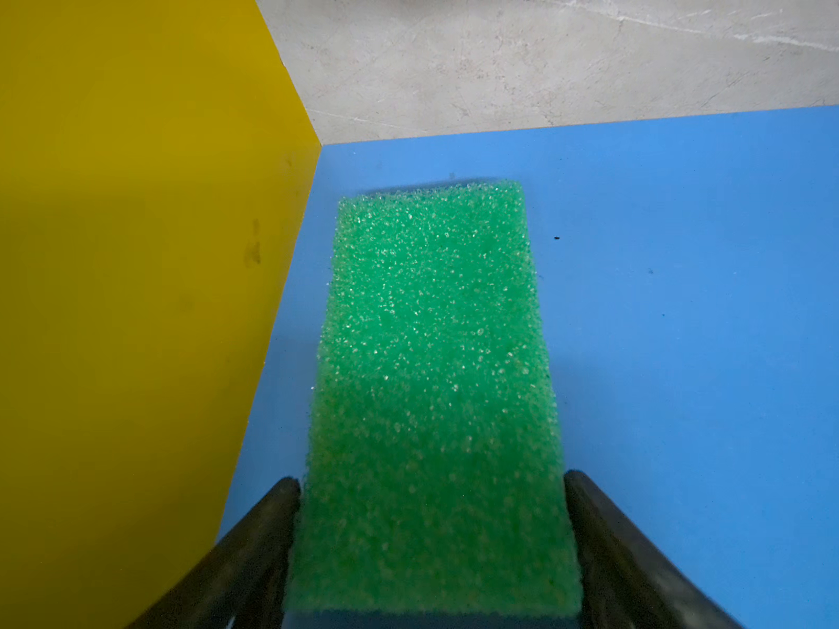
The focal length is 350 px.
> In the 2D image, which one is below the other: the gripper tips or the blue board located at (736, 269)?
the gripper tips
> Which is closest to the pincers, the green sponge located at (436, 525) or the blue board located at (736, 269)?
green sponge
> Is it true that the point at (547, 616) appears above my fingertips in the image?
no
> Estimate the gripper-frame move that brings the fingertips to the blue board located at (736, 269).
right 10.7 cm / up 4.2 cm / forward 5.0 cm
